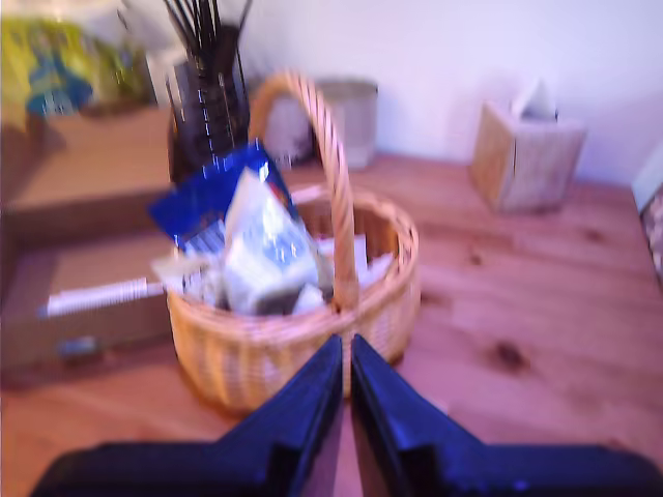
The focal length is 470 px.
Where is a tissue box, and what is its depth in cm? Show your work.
Position in the image: (524, 155)
Opposite edges: (473, 153), (572, 174)
Span in the image = sqrt((572 - 473)^2 + (174 - 153)^2) = 101 px
Real span: about 13.8 cm
Depth = focal length * real span / span in the image = 470 * 13.8 / 101 = 64.2 cm
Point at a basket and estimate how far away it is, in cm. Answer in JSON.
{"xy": [280, 356], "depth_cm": 33.0}
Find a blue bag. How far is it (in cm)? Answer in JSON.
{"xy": [206, 192], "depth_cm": 37.2}
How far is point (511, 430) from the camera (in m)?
0.392
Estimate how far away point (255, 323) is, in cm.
32.5
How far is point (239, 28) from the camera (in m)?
0.729
